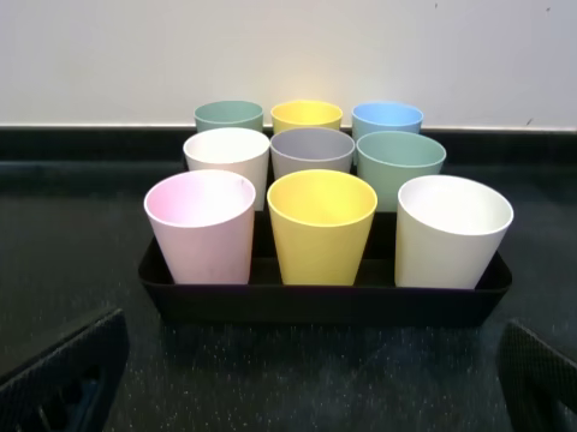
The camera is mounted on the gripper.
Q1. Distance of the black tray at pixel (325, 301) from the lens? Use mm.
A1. 263

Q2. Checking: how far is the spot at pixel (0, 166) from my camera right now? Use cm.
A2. 49.2

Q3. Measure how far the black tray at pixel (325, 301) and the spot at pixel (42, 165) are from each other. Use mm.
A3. 426

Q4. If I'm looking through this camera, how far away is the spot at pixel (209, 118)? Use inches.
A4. 16.4

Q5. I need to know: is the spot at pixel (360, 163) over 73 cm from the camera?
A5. no

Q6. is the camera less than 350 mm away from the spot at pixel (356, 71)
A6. no

